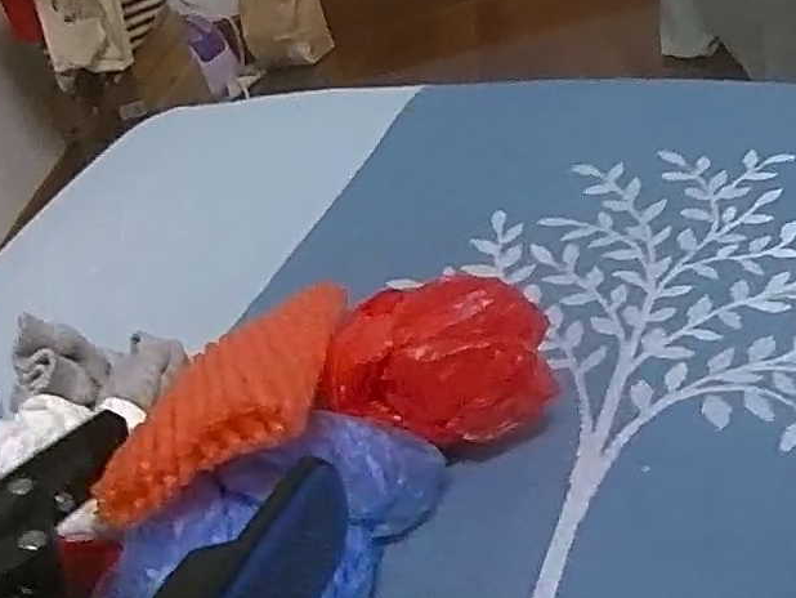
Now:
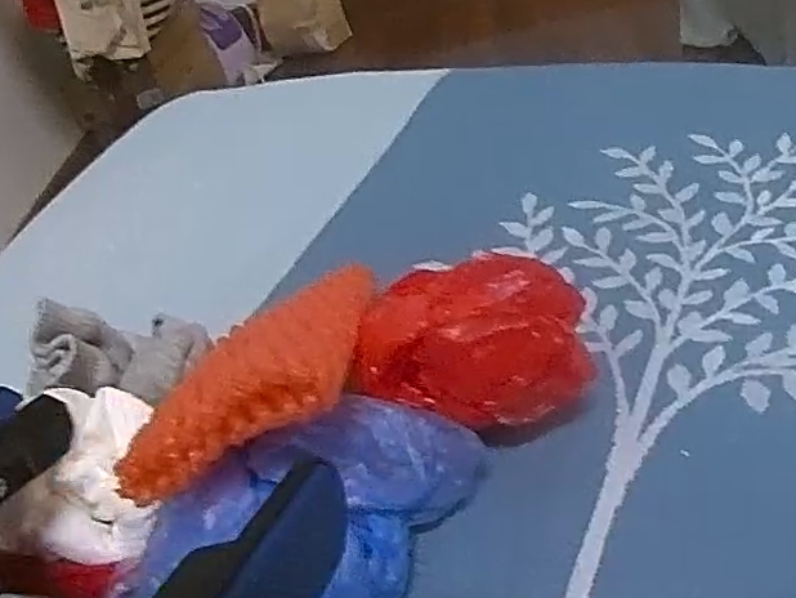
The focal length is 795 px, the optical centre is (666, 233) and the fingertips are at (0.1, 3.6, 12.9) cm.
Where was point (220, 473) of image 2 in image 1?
[192, 497]
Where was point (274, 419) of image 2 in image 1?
[243, 445]
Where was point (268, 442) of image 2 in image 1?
[239, 466]
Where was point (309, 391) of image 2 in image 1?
[277, 419]
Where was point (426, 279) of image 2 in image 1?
[394, 298]
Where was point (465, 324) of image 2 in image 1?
[429, 343]
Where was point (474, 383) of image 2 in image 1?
[439, 401]
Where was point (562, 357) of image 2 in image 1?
[523, 375]
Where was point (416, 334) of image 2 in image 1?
[383, 354]
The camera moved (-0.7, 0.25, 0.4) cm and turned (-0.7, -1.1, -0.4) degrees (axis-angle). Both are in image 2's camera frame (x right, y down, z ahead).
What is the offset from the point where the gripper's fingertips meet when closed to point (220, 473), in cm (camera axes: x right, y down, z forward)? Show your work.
Same point in image 1: (192, 497)
Lens distortion: too large to triangulate
Estimated depth ≈ 16.9 cm
Right of the camera ≈ -11.1 cm
Down from the camera ≈ 6.0 cm
Offset = (right, down, depth) − fingertips = (-11.1, 6.0, 16.9) − (0.1, 3.6, 12.9) = (-11.2, 2.4, 4.0) cm
Would closing now pinch that exact spot? no
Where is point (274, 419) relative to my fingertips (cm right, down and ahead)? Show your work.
Same point in image 1: (243, 445)
Lens distortion: too large to triangulate
Estimated depth ≈ 16.3 cm
Right of the camera ≈ -9.0 cm
Down from the camera ≈ 4.3 cm
Offset = (right, down, depth) − fingertips = (-9.0, 4.3, 16.3) − (0.1, 3.6, 12.9) = (-9.1, 0.7, 3.4) cm
Would closing now pinch that exact spot? no
